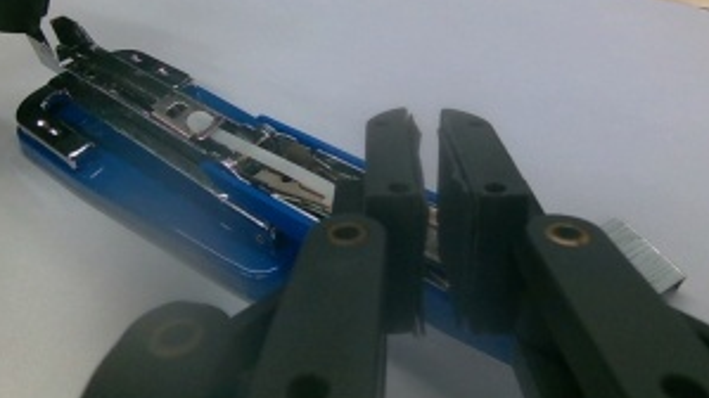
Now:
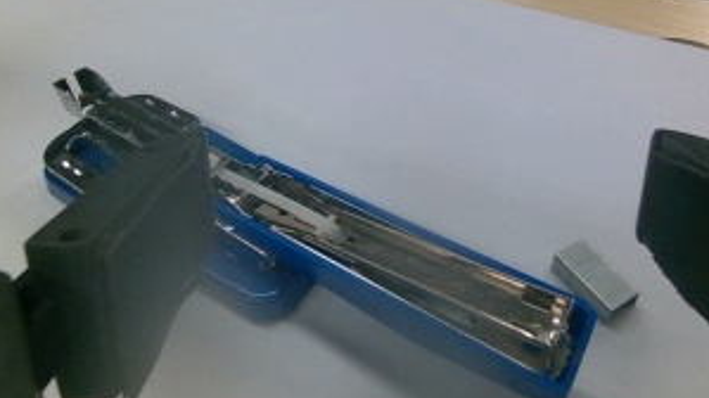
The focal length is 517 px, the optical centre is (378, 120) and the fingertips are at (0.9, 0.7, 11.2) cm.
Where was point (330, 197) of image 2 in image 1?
[340, 162]
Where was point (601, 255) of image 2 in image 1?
[639, 234]
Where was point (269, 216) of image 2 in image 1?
[270, 183]
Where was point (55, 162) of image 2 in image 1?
[30, 121]
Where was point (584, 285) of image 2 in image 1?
[632, 266]
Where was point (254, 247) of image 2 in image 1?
[253, 217]
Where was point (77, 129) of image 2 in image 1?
[54, 84]
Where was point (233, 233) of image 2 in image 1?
[228, 201]
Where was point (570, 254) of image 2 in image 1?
[608, 232]
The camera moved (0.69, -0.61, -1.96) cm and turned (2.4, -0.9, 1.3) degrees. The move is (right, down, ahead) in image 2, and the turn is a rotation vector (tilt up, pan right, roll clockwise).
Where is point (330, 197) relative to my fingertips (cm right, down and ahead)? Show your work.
In image 1: (340, 162)
Lens distortion: small
With the camera's turn undone = (340, 162) rotated by (-2.4, 0.9, -1.3) degrees = (349, 185)
Parallax in x = 349 - 330 = 19 px
Pixels from centre = 349 - 378 = -29 px
Depth = (focal length * move right - pixels from centre * move ahead) / parallax = (517 * 0.69 - (-29) * (-1.96)) / 19 = (356.73 - 56.84) / 19 = 299.89 / 19 = 15.8 cm
Right of the camera = (x - centre x) * depth / focal length = (330 - 378) * 15.8 / 517 = -1.5 cm
Down from the camera = (y - centre y) * depth / focal length = (197 - 120) * 15.8 / 517 = 2.4 cm
From the fingertips = (right, down, depth) - fingertips = (-1.5, 2.4, 15.8) - (0.9, 0.7, 11.2) = (-2.4, 1.7, 4.6) cm
Between the fingers? no
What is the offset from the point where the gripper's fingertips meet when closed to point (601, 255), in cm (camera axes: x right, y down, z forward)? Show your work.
In image 1: (639, 234)
Lens distortion: small
With the camera's turn undone = (639, 234) rotated by (-2.4, 0.9, -1.3) degrees = (655, 252)
Parallax in x = 655 - 601 = 54 px
Pixels from centre = 655 - 378 = 277 px
Depth = (focal length * move right - pixels from centre * move ahead) / parallax = (517 * 0.69 - 277 * (-1.96)) / 54 = (356.73 - (-542.92)) / 54 = 899.65 / 54 = 16.7 cm
Right of the camera = (x - centre x) * depth / focal length = (601 - 378) * 16.7 / 517 = 7.2 cm
Down from the camera = (y - centre y) * depth / focal length = (255 - 120) * 16.7 / 517 = 4.4 cm
From the fingertips = (right, down, depth) - fingertips = (7.2, 4.4, 16.7) - (0.9, 0.7, 11.2) = (6.3, 3.7, 5.5) cm
Between the fingers? no
